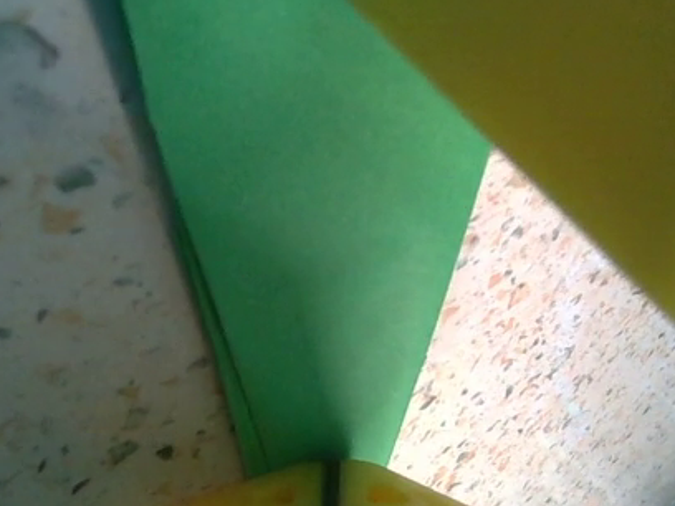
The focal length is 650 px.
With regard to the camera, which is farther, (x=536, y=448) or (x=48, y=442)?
(x=536, y=448)

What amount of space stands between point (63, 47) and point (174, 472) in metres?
0.050

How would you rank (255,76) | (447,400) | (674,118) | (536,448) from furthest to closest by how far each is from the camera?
(536,448)
(447,400)
(255,76)
(674,118)

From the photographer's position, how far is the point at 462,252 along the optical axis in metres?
0.088

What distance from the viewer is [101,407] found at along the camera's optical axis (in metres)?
0.061

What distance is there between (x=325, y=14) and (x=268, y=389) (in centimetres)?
4.1

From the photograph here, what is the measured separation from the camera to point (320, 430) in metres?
0.084

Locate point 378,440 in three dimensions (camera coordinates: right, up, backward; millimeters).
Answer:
(6, -28, -96)

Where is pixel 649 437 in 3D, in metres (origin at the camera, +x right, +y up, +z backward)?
(0.111, -0.066, -0.229)

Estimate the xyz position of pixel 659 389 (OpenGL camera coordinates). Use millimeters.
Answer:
(101, -43, -202)

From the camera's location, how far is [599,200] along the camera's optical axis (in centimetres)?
3.5

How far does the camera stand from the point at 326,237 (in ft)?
0.217

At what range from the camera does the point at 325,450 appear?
0.088 meters

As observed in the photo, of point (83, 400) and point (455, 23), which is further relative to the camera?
point (83, 400)

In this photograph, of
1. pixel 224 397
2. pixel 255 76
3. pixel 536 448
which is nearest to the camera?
pixel 255 76

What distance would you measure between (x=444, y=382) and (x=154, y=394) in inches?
2.14

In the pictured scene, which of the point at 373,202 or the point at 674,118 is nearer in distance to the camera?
the point at 674,118

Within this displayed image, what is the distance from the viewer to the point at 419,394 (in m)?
0.102

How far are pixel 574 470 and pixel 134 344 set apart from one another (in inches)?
6.43

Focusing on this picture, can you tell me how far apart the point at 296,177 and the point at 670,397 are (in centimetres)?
20.4

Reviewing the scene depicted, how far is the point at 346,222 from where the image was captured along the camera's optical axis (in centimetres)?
6.7

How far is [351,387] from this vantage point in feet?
0.274
